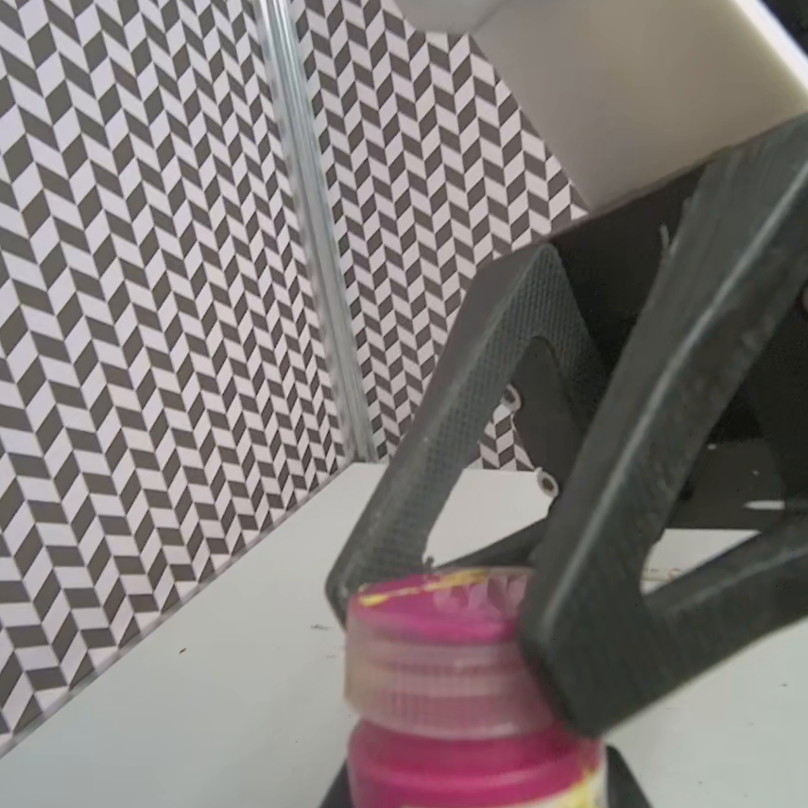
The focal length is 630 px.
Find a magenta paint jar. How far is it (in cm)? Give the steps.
Position in the image: (468, 799)
Opposite edges: (348, 754), (604, 749)
Size in the image = sqrt((604 - 348)^2 + (754 - 749)^2) = 256 px
Actual size: about 3.0 cm
Distance = focal length * actual size / size in the image = 630 * 3.0 / 256 = 7.4 cm
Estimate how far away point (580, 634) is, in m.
0.071
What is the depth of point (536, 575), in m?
0.074
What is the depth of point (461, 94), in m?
0.685
